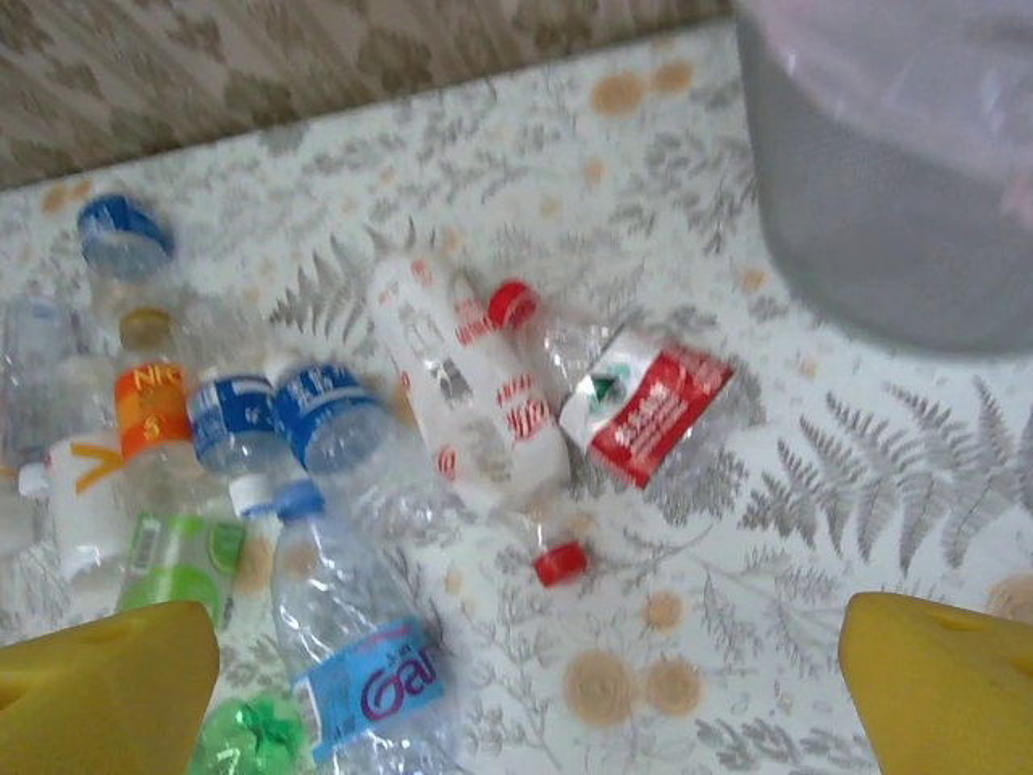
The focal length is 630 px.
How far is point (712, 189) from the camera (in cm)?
41.8
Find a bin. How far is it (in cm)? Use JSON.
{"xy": [906, 242], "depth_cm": 25.8}
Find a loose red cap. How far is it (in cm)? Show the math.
Position in the image: (562, 561)
Edge pixels: (538, 574), (584, 551)
Apparent size = √((584 - 538)² + (574 - 551)²) = 51 px
Real size ≈ 2.9 cm
Distance = focal length × real size / apparent size = 630 × 2.9 / 51 = 35.8 cm
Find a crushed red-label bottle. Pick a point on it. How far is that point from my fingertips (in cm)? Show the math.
Where the fingertips would meet: at (529, 627), depth ≈ 9.3 cm
Crushed red-label bottle: at (644, 402), depth ≈ 34.9 cm
Forward = object depth - fingertip depth = 34.9 - 9.3 = 25.6 cm
Right of the fingertips ≈ 6.7 cm
Down from the fingertips ≈ -2.7 cm
Distance = √(forward² + right² + down²) = √(25.6² + 6.7² + (-2.7)²) = 26.6 cm
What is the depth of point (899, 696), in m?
0.08
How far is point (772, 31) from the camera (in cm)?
18.3
